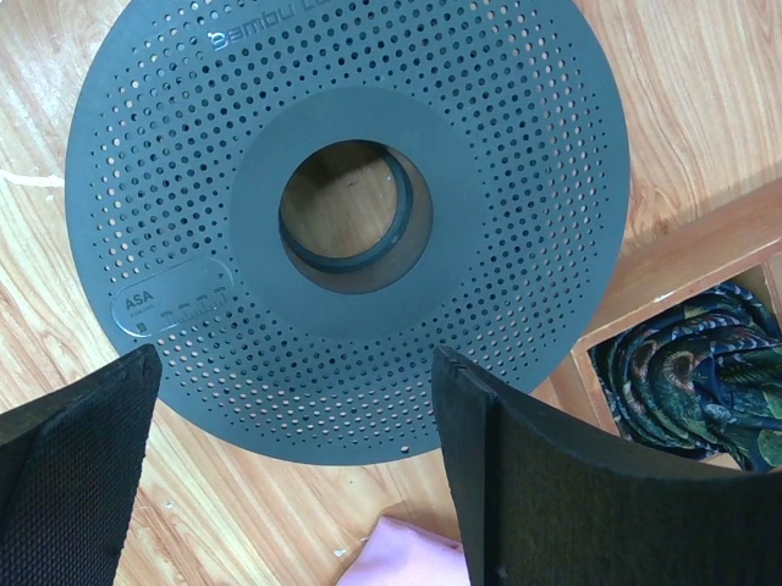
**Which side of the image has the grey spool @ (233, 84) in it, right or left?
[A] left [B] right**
[A] left

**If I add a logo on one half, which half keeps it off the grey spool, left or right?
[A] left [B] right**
[B] right

